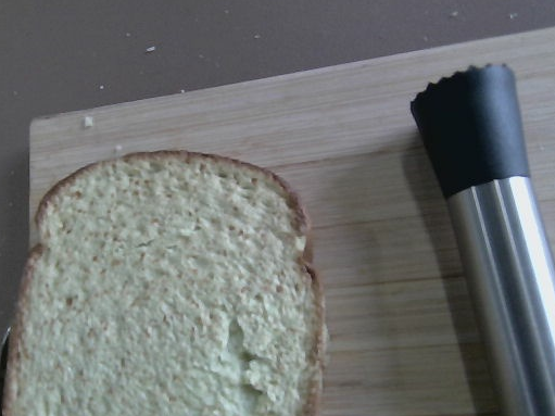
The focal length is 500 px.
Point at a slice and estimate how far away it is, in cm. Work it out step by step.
Location: (168, 335)
Opposite edges: (15, 326), (324, 342)
Span in pixels = sqrt((324 - 15)^2 + (342 - 326)^2) = 309 px
Actual span ≈ 10.9 cm
Distance = focal length * actual span / span in pixels = 500 * 10.9 / 309 = 17.6 cm
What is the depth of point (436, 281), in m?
0.17
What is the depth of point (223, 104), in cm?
20.1
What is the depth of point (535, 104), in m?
0.18
